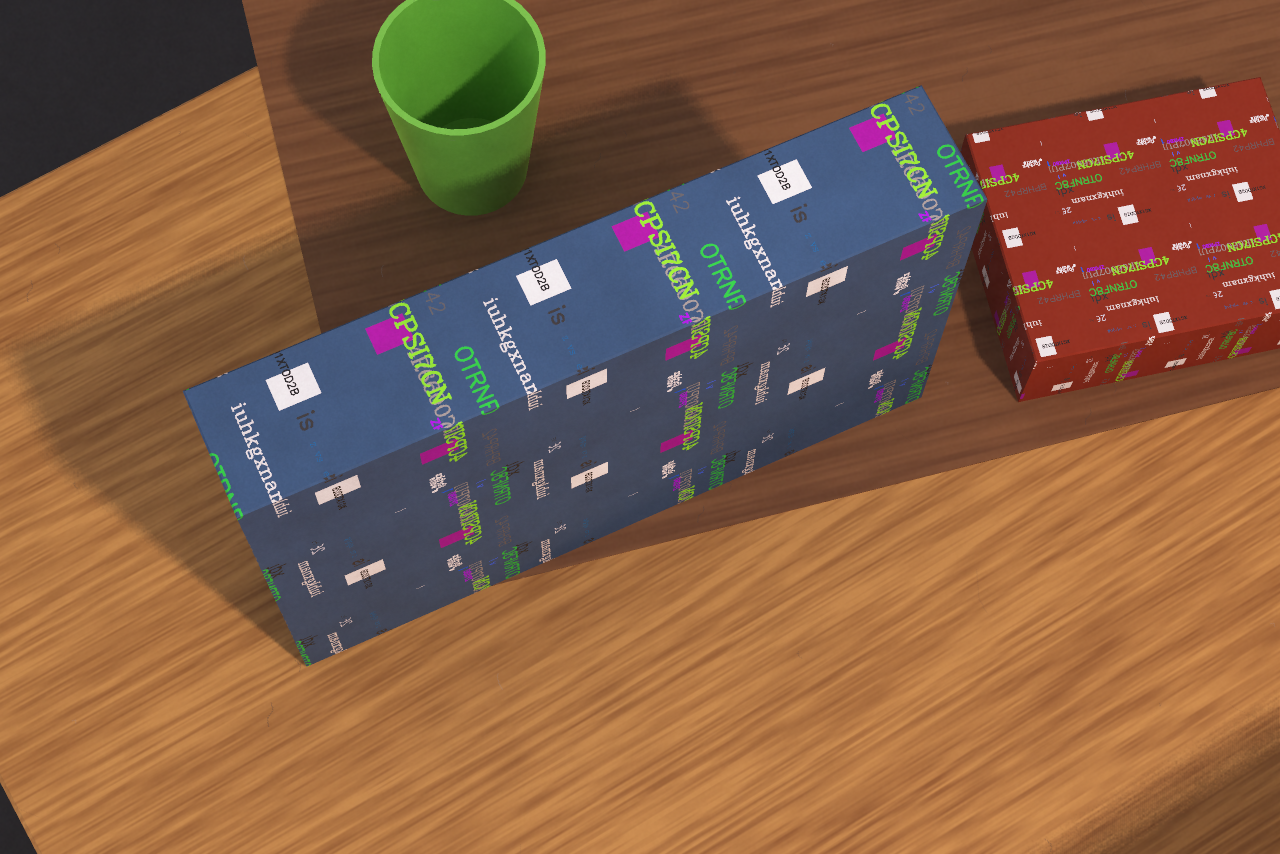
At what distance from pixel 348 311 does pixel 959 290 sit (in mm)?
289

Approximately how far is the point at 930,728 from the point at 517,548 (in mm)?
199

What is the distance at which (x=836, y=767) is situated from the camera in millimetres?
1017

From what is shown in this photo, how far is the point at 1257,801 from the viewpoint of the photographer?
101.3 cm

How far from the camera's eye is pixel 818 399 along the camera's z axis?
101.4cm

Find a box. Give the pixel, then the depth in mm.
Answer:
(1131,237), 1056 mm

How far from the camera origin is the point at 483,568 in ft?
3.334

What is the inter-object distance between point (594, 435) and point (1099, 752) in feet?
0.909

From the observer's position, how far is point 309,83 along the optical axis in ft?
3.725

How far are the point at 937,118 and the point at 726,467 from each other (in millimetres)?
213

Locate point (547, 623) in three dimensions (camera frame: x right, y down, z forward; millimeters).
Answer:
(-41, 88, 1039)

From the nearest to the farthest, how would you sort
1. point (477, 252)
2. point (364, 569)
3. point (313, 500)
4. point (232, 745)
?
1. point (313, 500)
2. point (364, 569)
3. point (232, 745)
4. point (477, 252)

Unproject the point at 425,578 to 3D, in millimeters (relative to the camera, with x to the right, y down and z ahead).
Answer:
(-92, 65, 993)

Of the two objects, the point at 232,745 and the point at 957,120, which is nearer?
the point at 232,745

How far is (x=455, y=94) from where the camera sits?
1.107 metres

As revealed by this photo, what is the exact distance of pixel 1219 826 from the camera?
3.310ft

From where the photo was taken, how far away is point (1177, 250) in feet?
3.456

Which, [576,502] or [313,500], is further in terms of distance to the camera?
[576,502]
